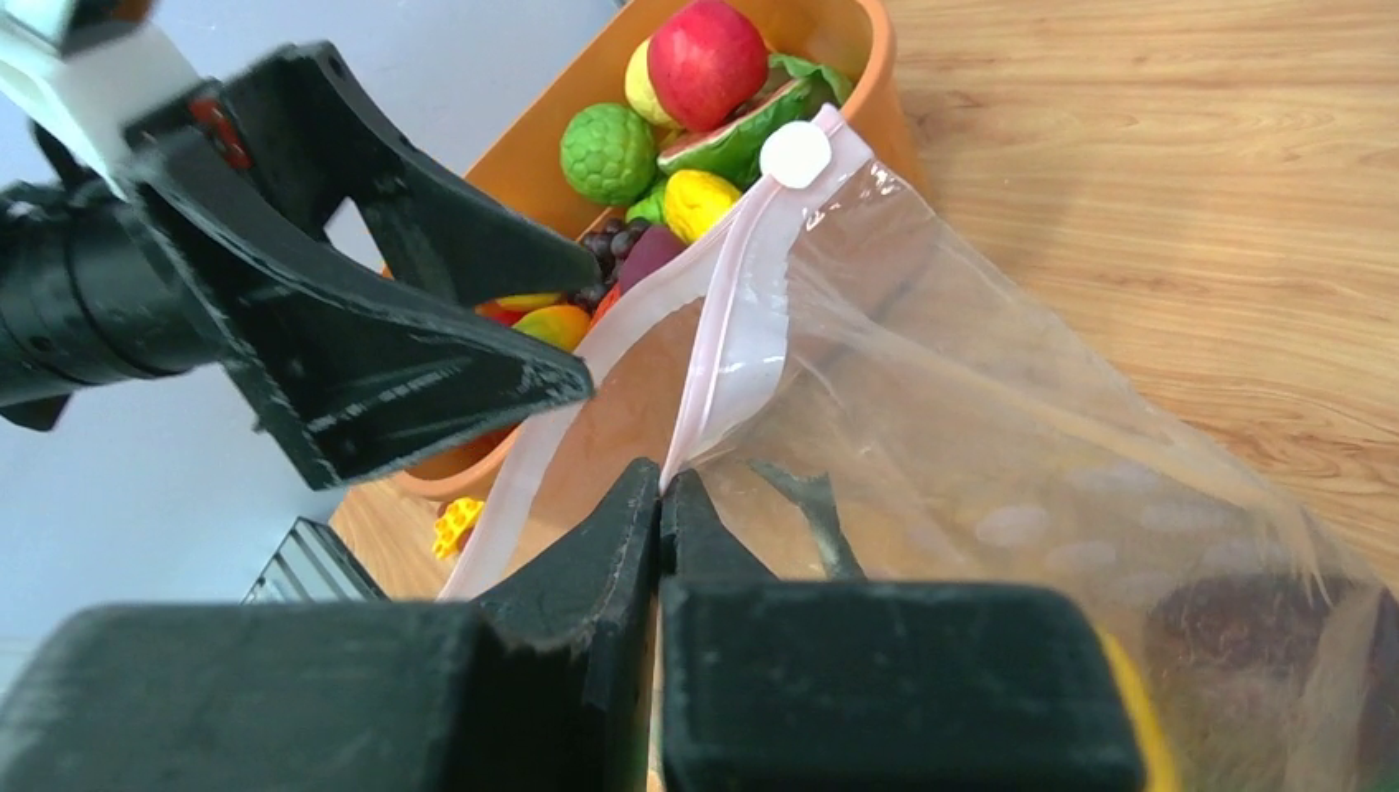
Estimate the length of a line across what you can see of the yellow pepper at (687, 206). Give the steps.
Real span ≈ 4.2 cm
Opposite edges: (669, 224), (717, 177)
Apparent span = √((717 - 669)² + (224 - 177)²) = 67 px
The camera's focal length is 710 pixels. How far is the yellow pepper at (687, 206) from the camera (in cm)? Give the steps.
Depth = focal length · real span / apparent span = 710 · 4.2 / 67 = 44.5 cm
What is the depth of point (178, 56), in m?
0.195
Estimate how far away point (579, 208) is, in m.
0.591
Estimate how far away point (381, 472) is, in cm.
21.1
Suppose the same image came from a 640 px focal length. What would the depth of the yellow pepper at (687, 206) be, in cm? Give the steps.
Depth = focal length · real span / apparent span = 640 · 4.2 / 67 = 40.1 cm
